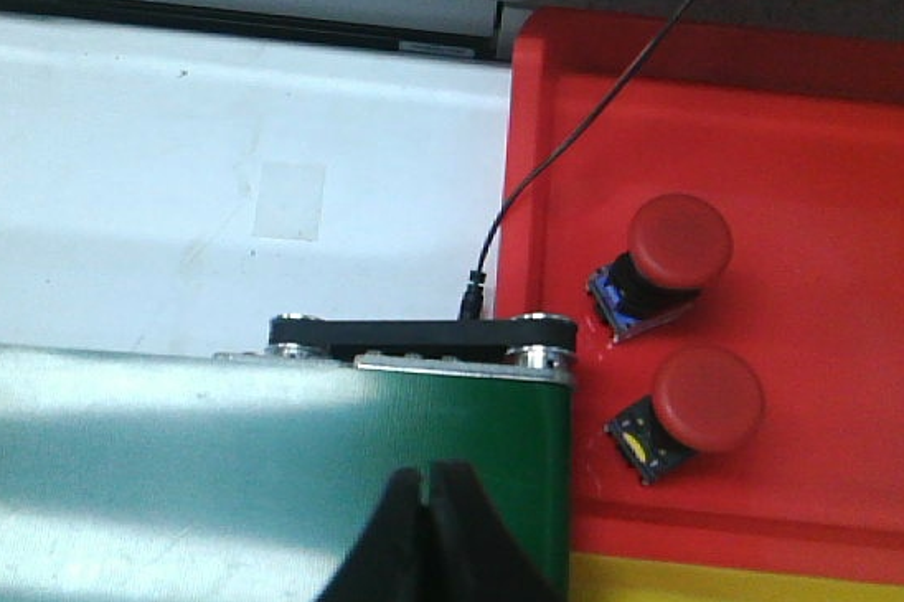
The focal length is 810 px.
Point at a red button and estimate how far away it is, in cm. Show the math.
Position in the image: (706, 399)
Endpoints: (652, 399), (762, 399)
Size in the image = 762 − 652 = 110 px
Actual size ≈ 3.7 cm
Distance from the camera = focal length × actual size ÷ size in the image = 810 × 3.7 ÷ 110 = 27.2 cm
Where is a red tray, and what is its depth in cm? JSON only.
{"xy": [820, 141], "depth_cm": 40.1}
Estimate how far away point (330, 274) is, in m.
0.373
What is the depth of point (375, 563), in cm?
8.6
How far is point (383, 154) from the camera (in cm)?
39.5
